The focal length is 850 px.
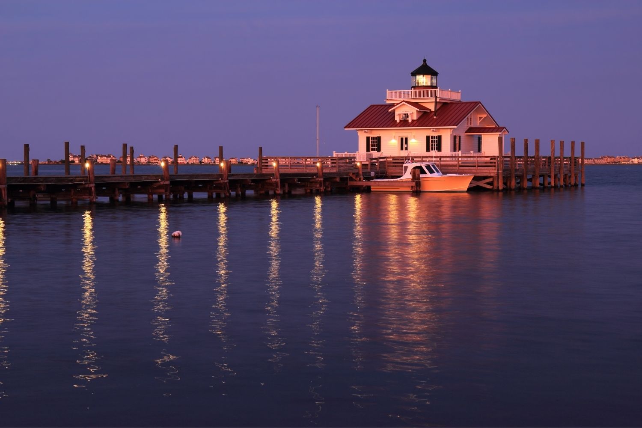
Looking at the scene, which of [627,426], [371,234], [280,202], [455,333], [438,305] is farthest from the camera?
[280,202]

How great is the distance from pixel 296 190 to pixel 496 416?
168 feet

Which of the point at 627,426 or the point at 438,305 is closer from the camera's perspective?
the point at 627,426

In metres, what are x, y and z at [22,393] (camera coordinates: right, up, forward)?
(-3.22, -1.94, 9.17)

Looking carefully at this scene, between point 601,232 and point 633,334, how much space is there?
17224 millimetres

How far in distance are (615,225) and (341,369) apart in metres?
23.6

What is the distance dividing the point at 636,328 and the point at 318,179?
41.3 meters

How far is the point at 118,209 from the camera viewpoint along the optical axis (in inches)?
1510

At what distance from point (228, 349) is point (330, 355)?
1.35m

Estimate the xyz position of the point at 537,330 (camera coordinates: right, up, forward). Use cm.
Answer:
(310, -167, 1219)

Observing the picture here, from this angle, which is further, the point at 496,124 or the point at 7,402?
the point at 496,124

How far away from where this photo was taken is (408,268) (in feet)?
61.2

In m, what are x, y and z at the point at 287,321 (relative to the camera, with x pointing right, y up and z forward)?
(-0.50, -1.61, 12.84)

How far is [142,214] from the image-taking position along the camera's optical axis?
3497cm

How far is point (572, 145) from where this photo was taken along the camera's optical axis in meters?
63.0

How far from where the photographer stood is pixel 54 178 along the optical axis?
122ft

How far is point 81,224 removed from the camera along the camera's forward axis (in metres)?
29.9

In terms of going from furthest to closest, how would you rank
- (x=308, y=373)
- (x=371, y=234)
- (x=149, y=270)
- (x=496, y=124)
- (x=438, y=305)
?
(x=496, y=124) > (x=371, y=234) > (x=149, y=270) > (x=438, y=305) > (x=308, y=373)

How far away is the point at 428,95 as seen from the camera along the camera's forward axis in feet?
195

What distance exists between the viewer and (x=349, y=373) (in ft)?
32.9

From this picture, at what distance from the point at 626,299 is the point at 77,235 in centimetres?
1696

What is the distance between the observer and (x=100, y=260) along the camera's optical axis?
19969 mm

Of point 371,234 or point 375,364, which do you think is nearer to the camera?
point 375,364
